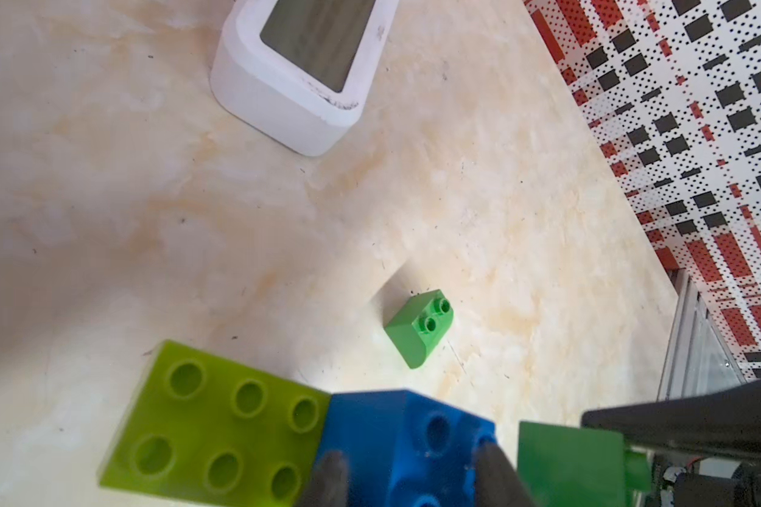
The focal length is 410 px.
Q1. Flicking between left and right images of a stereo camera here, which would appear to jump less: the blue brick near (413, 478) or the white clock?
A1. the white clock

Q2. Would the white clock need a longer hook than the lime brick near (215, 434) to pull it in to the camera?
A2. yes

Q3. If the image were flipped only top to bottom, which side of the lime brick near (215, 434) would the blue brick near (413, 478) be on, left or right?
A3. right

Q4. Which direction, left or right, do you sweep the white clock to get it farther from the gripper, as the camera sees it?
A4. left

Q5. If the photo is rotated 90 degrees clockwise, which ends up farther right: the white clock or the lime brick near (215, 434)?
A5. the white clock

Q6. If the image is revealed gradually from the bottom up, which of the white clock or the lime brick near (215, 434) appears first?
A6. the lime brick

